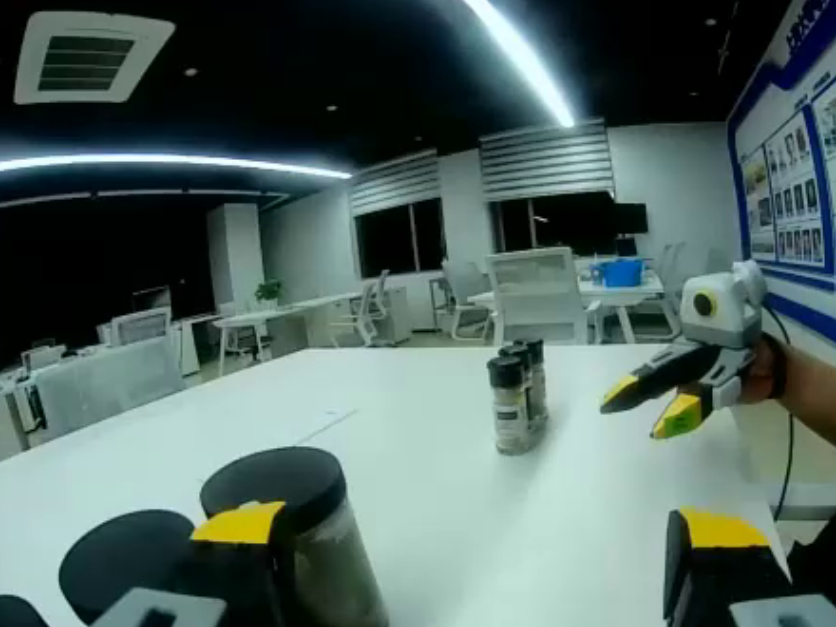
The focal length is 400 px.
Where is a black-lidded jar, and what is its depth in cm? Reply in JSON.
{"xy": [333, 614], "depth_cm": 16.8}
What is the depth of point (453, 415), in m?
0.579
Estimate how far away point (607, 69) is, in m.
2.821
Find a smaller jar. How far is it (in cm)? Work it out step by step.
Position in the image: (506, 375)
Edge pixels: (504, 355), (514, 452)
Span in the image = sqrt((514 - 504)**2 + (452 - 355)**2) = 98 px
True span ~ 11.1 cm
Depth = focal length * true span / span in the image = 400 * 11.1 / 98 = 45.3 cm
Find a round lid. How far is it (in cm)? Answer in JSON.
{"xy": [299, 475], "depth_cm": 18.8}
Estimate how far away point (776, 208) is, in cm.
211.4
